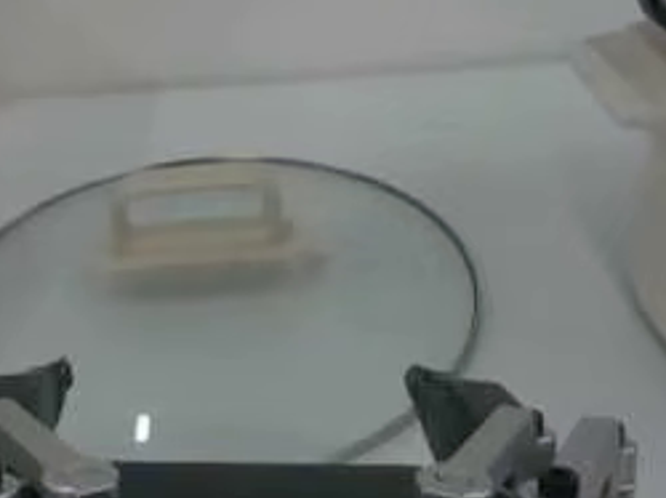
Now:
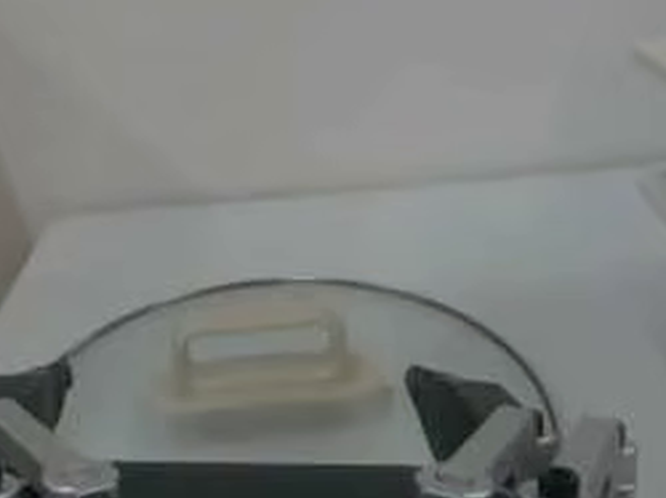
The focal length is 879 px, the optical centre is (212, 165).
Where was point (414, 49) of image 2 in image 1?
out of view
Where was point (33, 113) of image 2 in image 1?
out of view
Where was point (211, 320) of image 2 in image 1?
[149, 183]
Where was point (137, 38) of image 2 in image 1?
out of view
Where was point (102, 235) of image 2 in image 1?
[50, 118]
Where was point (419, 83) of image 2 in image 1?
out of view
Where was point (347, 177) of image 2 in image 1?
[294, 66]
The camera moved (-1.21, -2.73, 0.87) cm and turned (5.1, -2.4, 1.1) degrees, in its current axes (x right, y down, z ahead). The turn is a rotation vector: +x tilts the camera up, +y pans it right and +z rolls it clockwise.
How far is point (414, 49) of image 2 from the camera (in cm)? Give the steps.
Same point in image 1: out of view, so can't triangulate
Depth ≈ 65.8 cm
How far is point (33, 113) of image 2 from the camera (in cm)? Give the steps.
Same point in image 1: out of view, so can't triangulate
Depth ≈ 70.7 cm
